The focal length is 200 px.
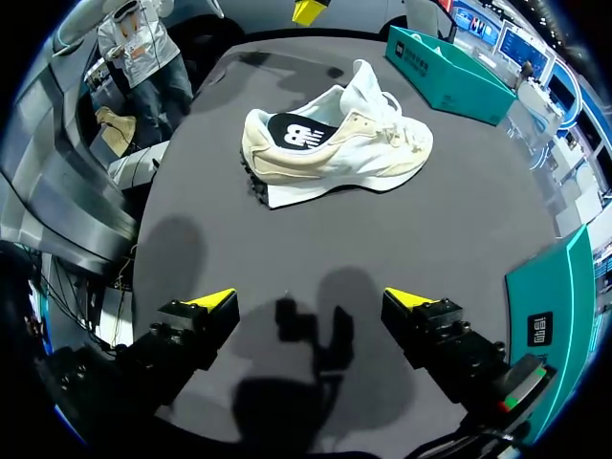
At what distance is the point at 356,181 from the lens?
267 millimetres

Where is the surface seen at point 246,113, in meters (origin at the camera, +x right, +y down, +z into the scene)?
(-0.132, -0.220, 0.363)

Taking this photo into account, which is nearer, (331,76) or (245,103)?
(245,103)

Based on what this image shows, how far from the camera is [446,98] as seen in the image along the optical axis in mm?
345

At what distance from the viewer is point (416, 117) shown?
35.9 centimetres

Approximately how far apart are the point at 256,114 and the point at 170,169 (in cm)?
24.2

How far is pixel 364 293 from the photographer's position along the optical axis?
0.730 ft

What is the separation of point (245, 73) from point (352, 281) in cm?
60.1

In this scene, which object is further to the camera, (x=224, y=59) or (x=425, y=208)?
(x=224, y=59)

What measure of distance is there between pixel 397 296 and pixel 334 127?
0.231 metres

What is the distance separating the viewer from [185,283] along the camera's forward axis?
22.6cm

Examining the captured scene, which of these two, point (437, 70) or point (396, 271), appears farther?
point (437, 70)

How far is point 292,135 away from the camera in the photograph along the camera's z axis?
0.219 meters

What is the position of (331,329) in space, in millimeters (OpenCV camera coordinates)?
(24, 124, 206)

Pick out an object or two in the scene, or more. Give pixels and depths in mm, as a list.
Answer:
- shoe (330, 145): 200 mm

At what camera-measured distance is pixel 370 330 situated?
20.3 centimetres

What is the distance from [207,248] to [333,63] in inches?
23.21

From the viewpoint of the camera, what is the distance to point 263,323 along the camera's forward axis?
20.9 centimetres
